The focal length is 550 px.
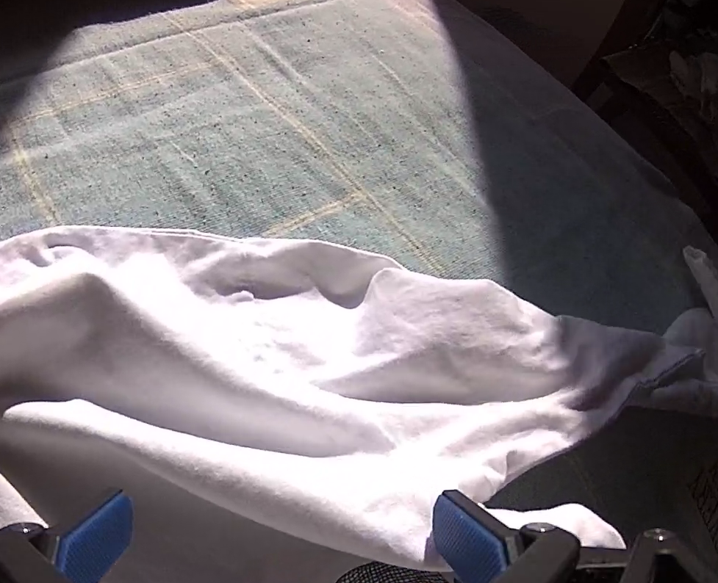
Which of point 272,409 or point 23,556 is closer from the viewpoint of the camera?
point 23,556

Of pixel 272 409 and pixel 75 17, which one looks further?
pixel 75 17

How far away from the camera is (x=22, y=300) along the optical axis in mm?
178

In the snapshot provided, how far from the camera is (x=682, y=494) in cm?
27.0

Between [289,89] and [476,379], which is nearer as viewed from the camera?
[476,379]

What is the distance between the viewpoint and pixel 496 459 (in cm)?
19.8

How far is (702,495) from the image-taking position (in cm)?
27.4

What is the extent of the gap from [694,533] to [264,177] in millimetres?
325

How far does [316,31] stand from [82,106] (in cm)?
19.3

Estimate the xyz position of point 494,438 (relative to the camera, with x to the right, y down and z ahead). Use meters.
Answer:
(0.054, 0.056, 0.206)

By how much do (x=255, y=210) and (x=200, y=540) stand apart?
6.70 inches

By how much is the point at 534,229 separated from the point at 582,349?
0.394ft

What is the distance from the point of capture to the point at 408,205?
0.318m

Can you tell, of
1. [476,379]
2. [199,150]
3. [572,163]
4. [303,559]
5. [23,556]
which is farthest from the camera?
[572,163]

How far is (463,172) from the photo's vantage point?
1.147 ft

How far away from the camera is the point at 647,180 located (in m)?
0.454

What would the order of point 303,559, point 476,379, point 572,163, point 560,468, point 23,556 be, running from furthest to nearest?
point 572,163
point 560,468
point 476,379
point 303,559
point 23,556

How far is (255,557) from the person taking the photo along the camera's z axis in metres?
0.182

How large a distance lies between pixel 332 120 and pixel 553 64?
1.263 meters

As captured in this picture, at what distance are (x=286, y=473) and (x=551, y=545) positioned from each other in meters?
0.096

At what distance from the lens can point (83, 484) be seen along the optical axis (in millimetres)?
176

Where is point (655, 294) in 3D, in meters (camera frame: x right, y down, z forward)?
(0.214, -0.005, 0.353)

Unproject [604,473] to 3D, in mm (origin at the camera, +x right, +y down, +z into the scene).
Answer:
(133, 90, 259)
